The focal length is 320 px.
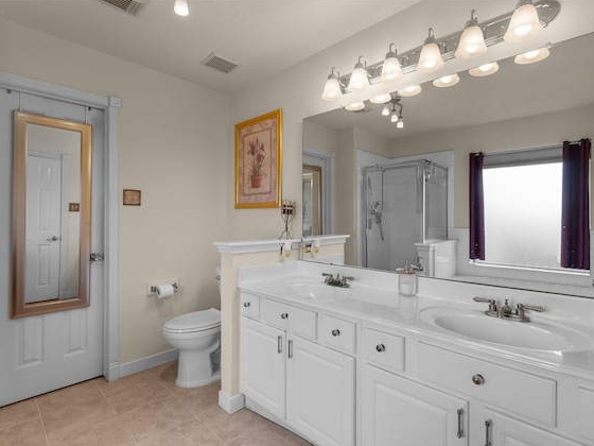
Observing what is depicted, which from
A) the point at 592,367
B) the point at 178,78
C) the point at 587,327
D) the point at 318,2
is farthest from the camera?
the point at 178,78

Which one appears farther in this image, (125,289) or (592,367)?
(125,289)

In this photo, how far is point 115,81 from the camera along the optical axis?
262 centimetres

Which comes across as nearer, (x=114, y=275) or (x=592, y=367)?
(x=592, y=367)

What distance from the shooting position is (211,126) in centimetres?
320

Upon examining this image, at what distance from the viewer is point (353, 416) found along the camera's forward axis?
1.48m

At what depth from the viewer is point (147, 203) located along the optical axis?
110 inches

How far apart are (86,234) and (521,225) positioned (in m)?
2.93

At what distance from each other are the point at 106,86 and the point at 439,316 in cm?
290

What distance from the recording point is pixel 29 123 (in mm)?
2272

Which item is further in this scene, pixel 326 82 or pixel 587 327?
pixel 326 82

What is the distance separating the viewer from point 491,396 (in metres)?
1.06

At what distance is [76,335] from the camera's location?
8.27 ft

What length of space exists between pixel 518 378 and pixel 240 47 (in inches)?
101

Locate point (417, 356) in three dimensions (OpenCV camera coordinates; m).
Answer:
(0.48, 0.53, 1.25)

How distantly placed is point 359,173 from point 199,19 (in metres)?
1.46

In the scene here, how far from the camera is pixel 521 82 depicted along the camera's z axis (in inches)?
58.1

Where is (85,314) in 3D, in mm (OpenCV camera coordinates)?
(-1696, 736, 2562)

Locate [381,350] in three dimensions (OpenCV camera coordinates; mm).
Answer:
(364, 549, 1354)

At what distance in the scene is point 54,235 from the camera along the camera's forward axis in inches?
94.8

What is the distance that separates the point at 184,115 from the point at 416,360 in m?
2.82

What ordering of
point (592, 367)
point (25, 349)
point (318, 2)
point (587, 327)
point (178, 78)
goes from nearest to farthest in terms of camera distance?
point (592, 367), point (587, 327), point (318, 2), point (25, 349), point (178, 78)

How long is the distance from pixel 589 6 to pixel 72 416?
3.58 metres
